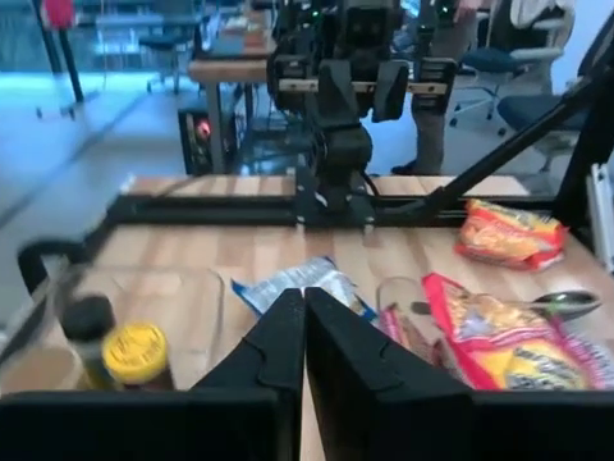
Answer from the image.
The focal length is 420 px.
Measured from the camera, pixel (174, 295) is 531 millimeters away.
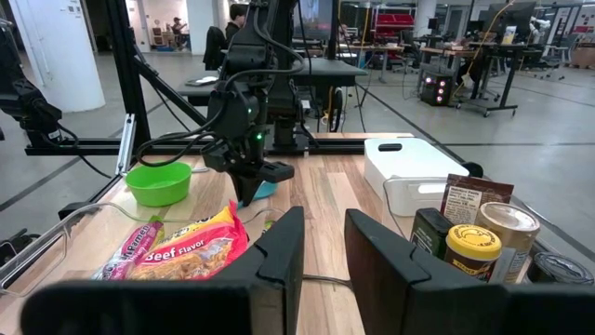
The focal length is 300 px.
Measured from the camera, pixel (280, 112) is 735 millimeters away.
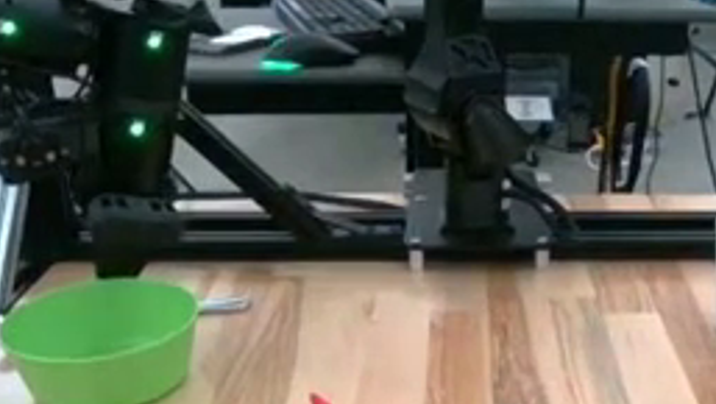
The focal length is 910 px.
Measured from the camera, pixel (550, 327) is 659 millimeters away.
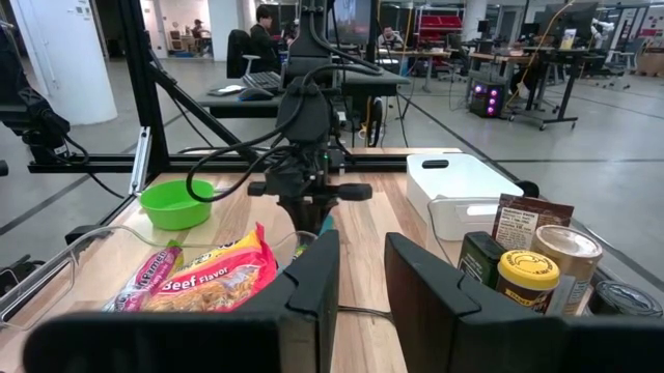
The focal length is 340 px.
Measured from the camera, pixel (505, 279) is 313 millimeters away.
